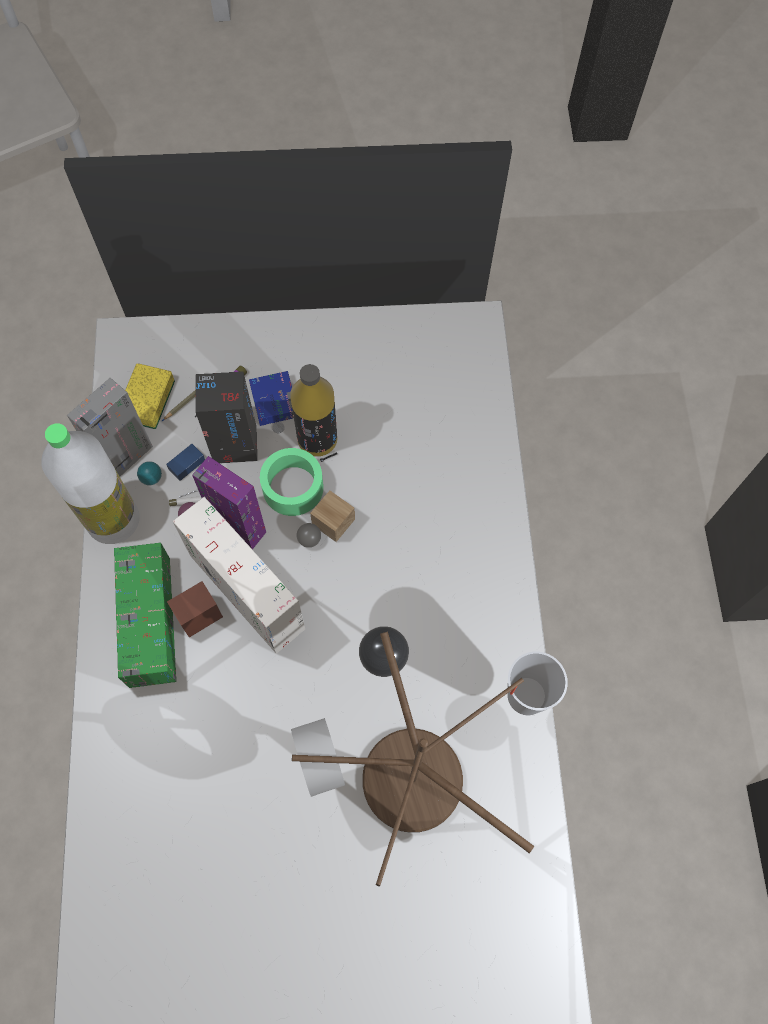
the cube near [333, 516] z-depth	1.56 m
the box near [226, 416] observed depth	1.50 m
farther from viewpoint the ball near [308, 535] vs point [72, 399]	Point [72, 399]
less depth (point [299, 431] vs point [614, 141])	Point [299, 431]
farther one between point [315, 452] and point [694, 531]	Point [694, 531]
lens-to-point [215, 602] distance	1.48 m
